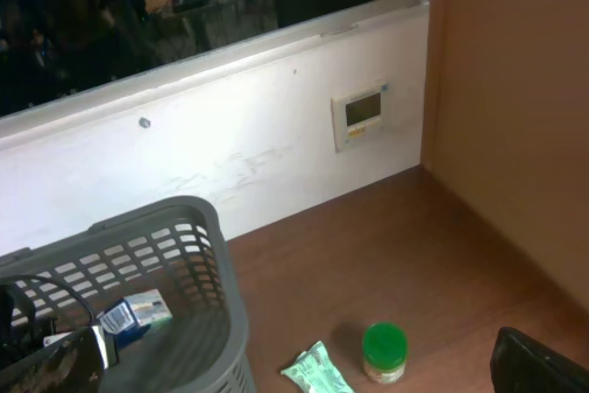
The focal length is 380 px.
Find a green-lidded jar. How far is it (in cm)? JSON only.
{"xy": [384, 342], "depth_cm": 55.7}
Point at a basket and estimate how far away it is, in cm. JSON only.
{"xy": [156, 248], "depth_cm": 59.1}
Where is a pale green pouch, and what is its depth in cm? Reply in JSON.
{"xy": [324, 379], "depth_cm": 58.9}
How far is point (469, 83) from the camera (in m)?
0.710
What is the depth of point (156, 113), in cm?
63.0
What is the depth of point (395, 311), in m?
0.679
